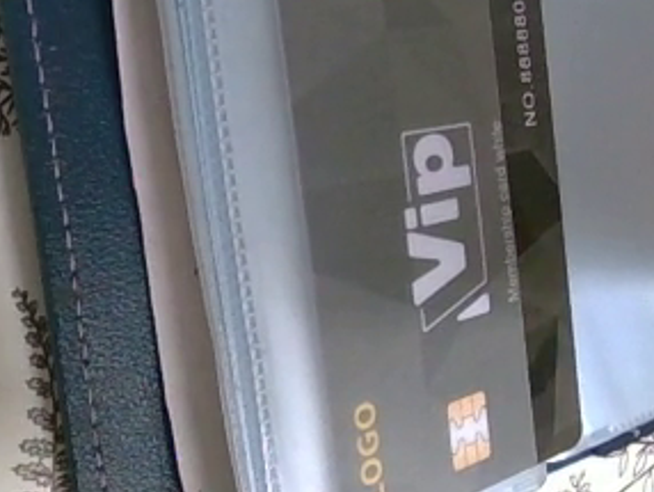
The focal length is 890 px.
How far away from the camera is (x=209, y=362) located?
0.412 ft

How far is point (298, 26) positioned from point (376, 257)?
0.116ft

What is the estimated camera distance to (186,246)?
12.2 cm

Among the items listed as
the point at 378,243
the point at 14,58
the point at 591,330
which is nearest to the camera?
the point at 14,58

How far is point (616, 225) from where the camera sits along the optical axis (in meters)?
0.169

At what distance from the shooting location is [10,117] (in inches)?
4.32

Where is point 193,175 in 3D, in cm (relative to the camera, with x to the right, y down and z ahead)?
(-1.7, -0.9, 11.4)

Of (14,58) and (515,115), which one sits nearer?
(14,58)

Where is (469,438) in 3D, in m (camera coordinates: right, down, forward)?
(0.022, 0.031, 0.148)

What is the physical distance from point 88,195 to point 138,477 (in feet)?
0.128

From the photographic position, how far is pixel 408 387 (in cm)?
13.9

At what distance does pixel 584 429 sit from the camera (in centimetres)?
16.7

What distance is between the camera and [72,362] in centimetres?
11.2

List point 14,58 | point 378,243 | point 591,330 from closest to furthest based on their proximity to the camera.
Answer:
point 14,58 < point 378,243 < point 591,330

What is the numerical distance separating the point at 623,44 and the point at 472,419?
0.243 feet

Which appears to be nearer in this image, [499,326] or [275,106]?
[275,106]

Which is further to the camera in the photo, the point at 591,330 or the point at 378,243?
the point at 591,330

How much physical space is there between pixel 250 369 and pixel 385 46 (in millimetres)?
51

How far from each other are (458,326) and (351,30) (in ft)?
0.161

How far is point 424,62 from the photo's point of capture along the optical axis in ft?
0.454

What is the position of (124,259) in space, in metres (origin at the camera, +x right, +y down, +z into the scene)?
(-0.027, 0.002, 0.115)

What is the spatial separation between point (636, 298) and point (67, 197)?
11.1 cm

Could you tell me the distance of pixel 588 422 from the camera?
0.167 metres
